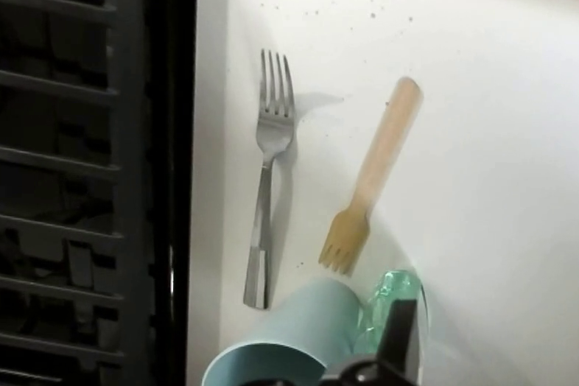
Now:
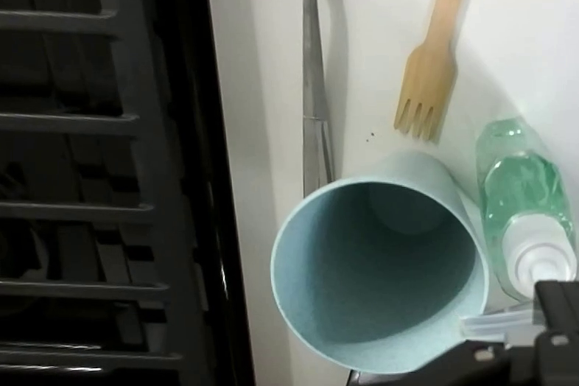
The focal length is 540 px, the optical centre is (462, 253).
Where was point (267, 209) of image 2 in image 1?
[213, 302]
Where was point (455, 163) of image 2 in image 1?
[361, 292]
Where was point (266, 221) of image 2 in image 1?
[211, 310]
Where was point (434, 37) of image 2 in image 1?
[355, 207]
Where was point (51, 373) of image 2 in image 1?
out of view
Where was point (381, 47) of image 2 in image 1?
[315, 207]
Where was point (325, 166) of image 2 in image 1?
[262, 284]
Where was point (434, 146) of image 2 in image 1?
[347, 278]
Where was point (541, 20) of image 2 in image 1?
[433, 207]
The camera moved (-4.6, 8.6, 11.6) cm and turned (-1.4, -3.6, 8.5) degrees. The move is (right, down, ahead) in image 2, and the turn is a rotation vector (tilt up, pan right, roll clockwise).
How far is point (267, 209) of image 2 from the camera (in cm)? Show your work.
Match in image 1: (213, 302)
Lens distortion: small
With the camera's turn undone = (213, 302) rotated by (1.4, 3.6, -8.5) degrees = (262, 320)
Shift in y = 320 - 209 = 111 px
Pixels from centre = 320 - 253 = 67 px
Depth = (focal length · move down - pixels from centre · move ahead) / shift = (540 · 8.6 - 67 · 11.6) / 111 = (4644 - 777.2) / 111 = 3866.8 / 111 = 34.8 cm
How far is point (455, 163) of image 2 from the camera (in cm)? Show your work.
Match in image 1: (361, 292)
Lens distortion: small
With the camera's turn undone = (361, 292) rotated by (1.4, 3.6, -8.5) degrees = (402, 290)
Shift in y = 290 - 163 = 127 px
Pixels from centre = 290 - 253 = 37 px
Depth = (focal length · move down - pixels from centre · move ahead) / shift = (540 · 8.6 - 37 · 11.6) / 127 = (4644 - 429.2) / 127 = 4214.8 / 127 = 33.2 cm
